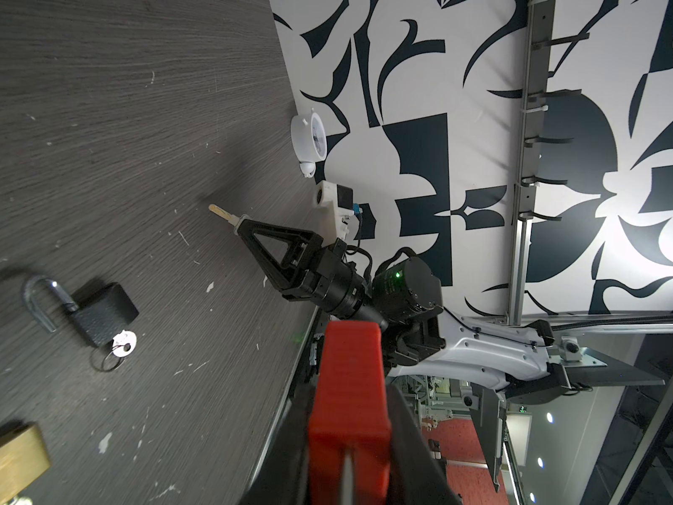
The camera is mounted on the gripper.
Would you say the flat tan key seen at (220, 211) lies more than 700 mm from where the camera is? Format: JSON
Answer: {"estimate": false}
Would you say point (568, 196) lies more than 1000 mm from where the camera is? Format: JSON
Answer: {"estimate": false}
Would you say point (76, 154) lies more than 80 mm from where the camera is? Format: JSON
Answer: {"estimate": true}
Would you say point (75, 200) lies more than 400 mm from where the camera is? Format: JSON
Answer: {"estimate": false}
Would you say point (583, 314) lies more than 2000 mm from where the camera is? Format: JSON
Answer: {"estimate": false}
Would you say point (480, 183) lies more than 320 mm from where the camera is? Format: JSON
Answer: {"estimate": true}
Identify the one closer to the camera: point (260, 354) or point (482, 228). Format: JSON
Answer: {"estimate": "point (260, 354)"}
